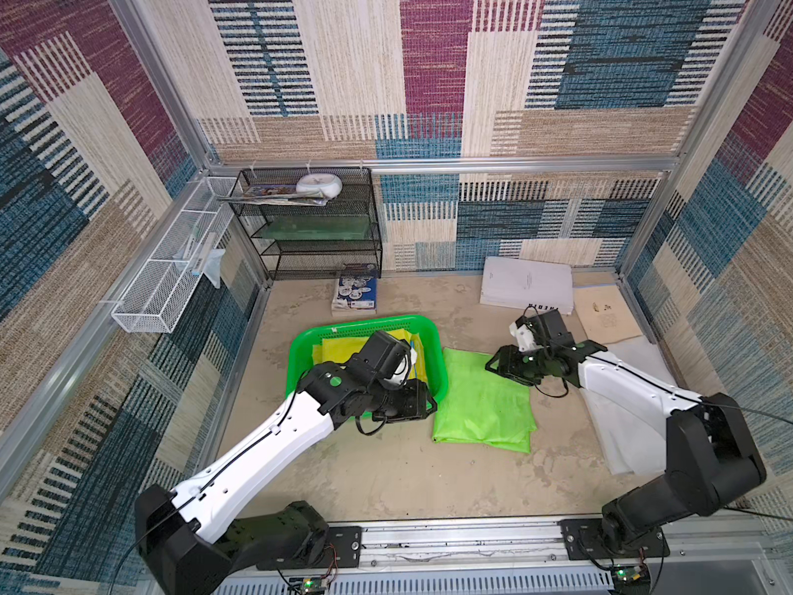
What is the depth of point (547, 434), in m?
0.897
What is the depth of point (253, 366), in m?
1.023
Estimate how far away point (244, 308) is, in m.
1.151
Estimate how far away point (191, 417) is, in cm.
88.2
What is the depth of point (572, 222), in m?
1.133
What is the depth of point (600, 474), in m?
0.831
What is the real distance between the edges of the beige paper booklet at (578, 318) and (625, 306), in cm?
15.6
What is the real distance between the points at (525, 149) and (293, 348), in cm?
77.2
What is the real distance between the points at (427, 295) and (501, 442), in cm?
49.9
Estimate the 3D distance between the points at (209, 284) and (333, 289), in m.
0.423
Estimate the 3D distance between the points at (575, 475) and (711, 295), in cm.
53.1
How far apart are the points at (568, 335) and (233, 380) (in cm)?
89.1
